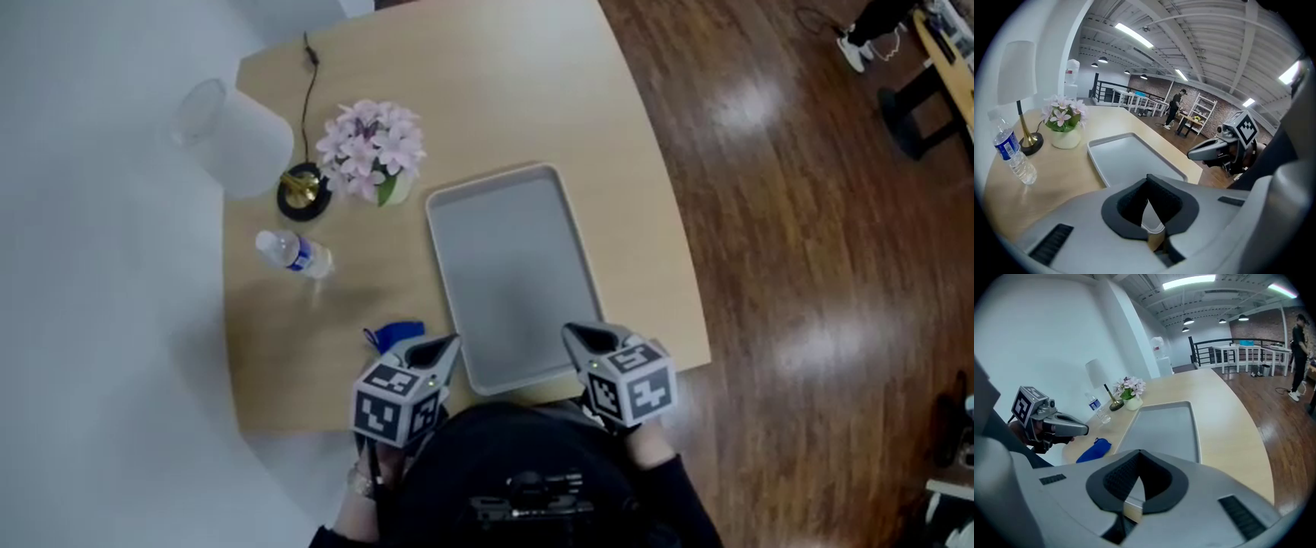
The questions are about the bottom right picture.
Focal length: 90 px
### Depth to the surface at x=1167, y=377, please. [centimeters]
78.6 centimeters

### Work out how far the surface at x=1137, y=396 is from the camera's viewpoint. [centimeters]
46.1 centimeters

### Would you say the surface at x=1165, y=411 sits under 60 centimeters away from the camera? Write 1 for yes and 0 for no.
1

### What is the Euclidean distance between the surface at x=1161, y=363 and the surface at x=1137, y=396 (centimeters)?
157.5 centimeters

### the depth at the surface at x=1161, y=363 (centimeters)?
166.7 centimeters

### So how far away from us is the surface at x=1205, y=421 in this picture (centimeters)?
27.5 centimeters

